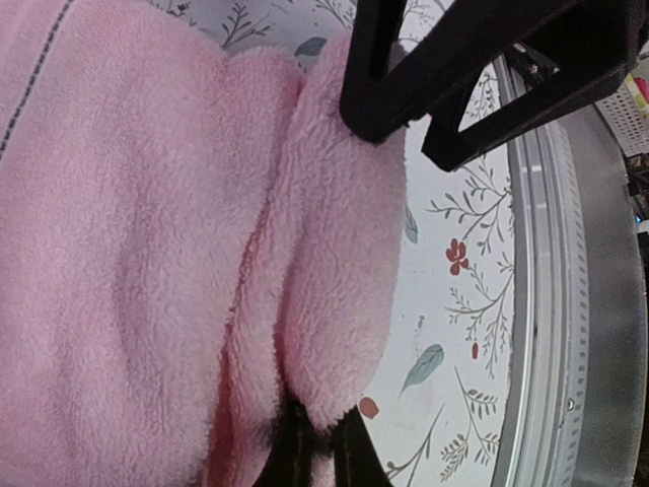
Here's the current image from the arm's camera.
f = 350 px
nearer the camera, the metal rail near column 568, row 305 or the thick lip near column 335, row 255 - The thick lip.
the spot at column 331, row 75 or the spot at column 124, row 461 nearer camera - The spot at column 124, row 461.
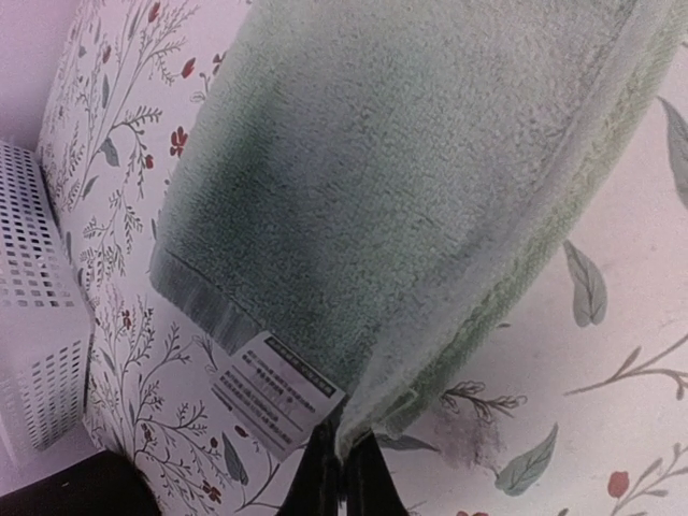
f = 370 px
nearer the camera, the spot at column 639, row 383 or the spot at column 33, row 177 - The spot at column 639, row 383.
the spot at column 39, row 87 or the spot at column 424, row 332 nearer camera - The spot at column 424, row 332.
